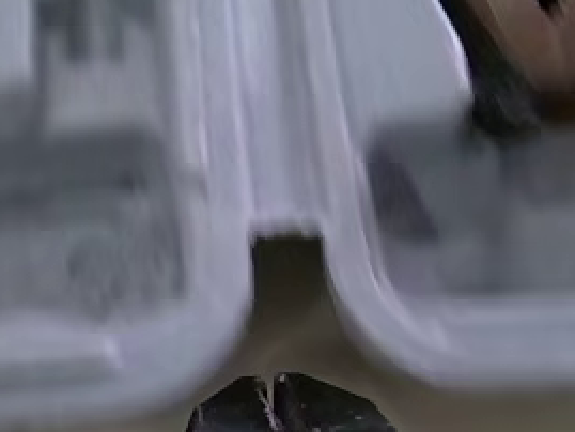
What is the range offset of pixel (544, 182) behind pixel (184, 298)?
2 centimeters
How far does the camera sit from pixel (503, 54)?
11 centimeters
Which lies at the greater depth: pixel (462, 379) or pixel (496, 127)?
pixel (496, 127)
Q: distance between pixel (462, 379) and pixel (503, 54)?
4 centimeters
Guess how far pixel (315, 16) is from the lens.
11 centimeters
